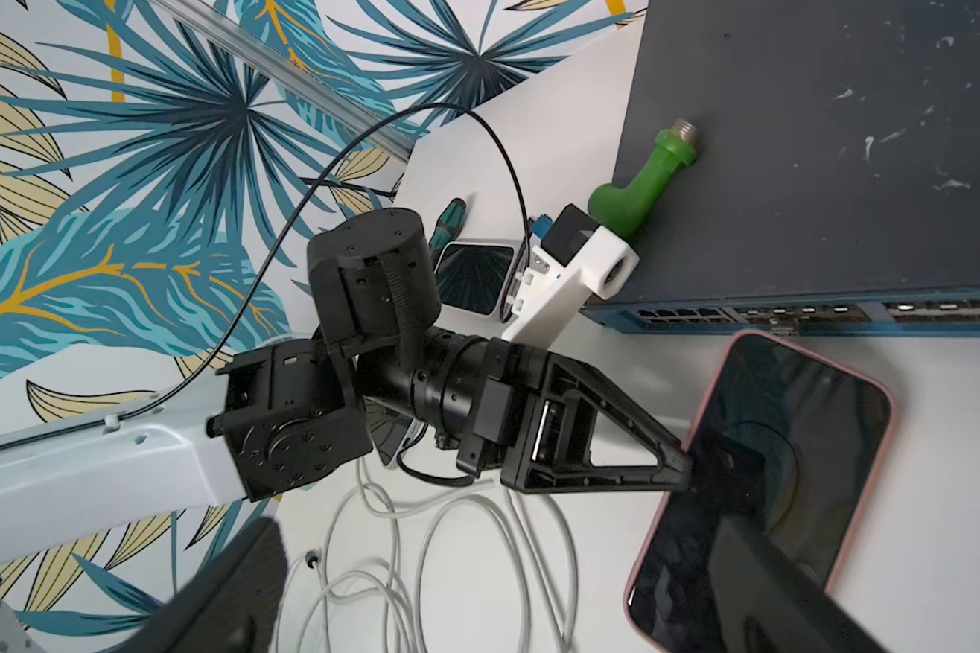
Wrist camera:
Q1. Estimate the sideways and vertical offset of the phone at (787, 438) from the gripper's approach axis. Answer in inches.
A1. It's 5 inches to the right and 4 inches down in the gripper's frame.

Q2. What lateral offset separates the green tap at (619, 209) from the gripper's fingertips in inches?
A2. 3 inches to the right or so.

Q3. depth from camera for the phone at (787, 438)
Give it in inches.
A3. Looks like 9 inches.

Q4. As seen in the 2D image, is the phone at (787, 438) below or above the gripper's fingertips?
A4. In the 2D image, the phone at (787, 438) is above the gripper's fingertips.

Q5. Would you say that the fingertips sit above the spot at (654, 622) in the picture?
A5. Yes.

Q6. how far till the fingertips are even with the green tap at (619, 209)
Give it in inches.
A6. Around 10 inches to go.

